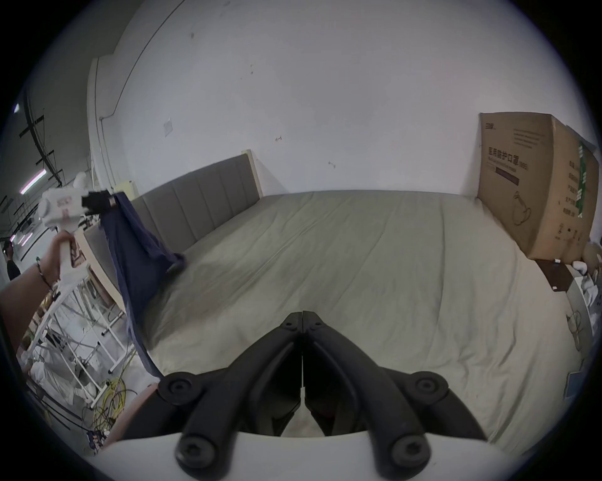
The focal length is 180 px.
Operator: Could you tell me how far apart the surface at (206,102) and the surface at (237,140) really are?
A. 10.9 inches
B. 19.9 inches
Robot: B
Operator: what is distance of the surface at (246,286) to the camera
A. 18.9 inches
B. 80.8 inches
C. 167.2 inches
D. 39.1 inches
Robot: A
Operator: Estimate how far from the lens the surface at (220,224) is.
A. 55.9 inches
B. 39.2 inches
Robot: B
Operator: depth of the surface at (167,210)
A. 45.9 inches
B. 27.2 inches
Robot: B
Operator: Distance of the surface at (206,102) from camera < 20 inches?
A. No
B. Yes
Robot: A
